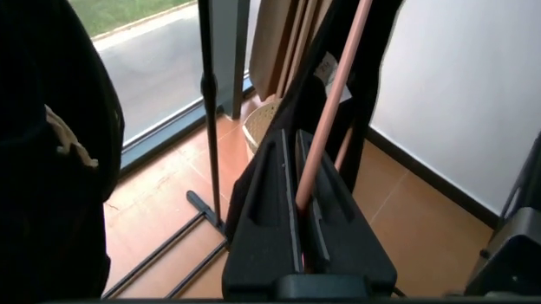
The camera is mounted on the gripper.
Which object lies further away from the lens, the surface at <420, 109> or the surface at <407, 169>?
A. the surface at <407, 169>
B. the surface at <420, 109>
A.
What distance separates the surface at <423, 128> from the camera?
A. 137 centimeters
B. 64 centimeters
A.
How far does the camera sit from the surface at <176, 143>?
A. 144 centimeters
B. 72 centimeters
A.
